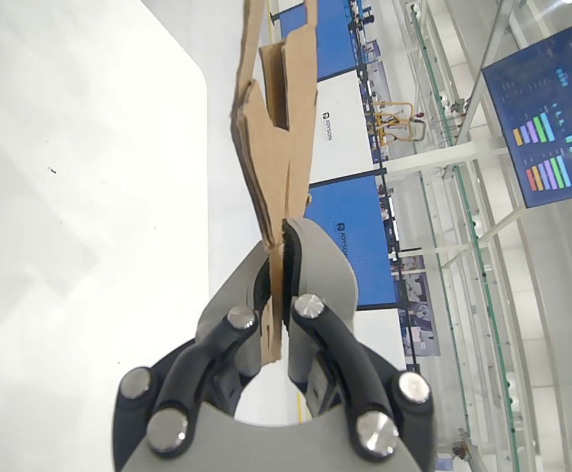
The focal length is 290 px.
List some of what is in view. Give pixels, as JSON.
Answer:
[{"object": "carton", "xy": [272, 146]}]

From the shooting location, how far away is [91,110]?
469 millimetres

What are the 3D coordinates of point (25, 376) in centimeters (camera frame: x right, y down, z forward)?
(-32.5, 17.6, 31.7)

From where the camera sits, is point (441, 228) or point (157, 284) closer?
point (157, 284)

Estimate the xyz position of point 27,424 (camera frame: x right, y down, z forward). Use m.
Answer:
(-0.319, 0.235, 0.308)

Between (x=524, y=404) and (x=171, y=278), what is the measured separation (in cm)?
580.9

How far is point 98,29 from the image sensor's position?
0.498 metres

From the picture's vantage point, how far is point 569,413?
150.02 inches

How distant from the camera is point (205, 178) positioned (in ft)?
2.761

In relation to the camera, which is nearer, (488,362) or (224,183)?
(224,183)

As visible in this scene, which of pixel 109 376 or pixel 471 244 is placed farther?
pixel 471 244

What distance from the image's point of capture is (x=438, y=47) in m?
5.162

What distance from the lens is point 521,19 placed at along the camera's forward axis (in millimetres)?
3937

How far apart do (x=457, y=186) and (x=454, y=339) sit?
259.3 cm

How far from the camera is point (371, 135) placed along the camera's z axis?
3.931 metres

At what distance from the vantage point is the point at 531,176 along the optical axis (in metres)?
3.069

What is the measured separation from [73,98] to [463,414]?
636.6 centimetres

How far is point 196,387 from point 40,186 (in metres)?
0.457
